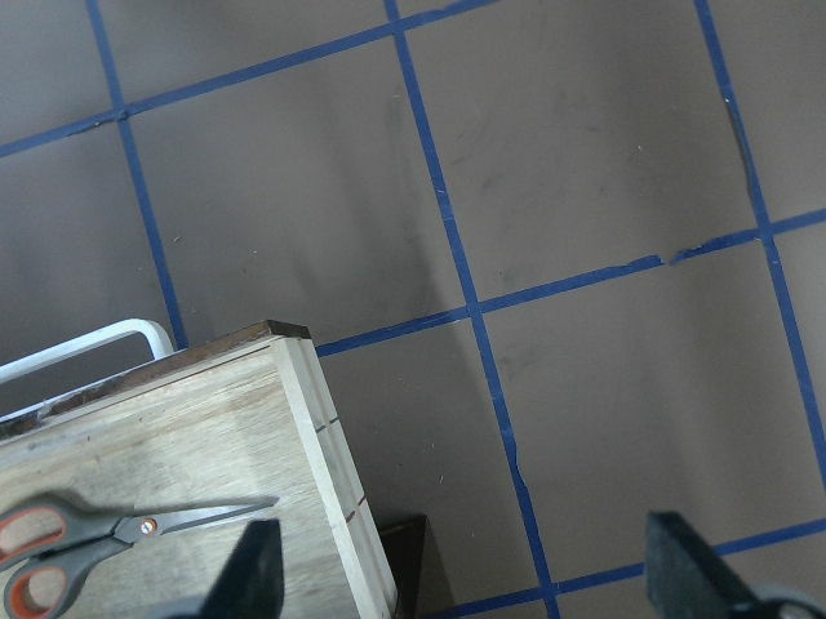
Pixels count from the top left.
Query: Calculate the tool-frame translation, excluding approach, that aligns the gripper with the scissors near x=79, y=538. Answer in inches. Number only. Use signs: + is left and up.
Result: [9.1, -4.4]
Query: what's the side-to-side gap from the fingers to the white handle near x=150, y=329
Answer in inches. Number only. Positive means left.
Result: 6.8
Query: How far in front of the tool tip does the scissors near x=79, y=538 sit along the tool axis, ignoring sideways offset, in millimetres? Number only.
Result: 211
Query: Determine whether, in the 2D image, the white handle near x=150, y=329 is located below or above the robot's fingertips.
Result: above
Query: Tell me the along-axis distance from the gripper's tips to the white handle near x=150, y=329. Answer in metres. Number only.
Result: 0.200
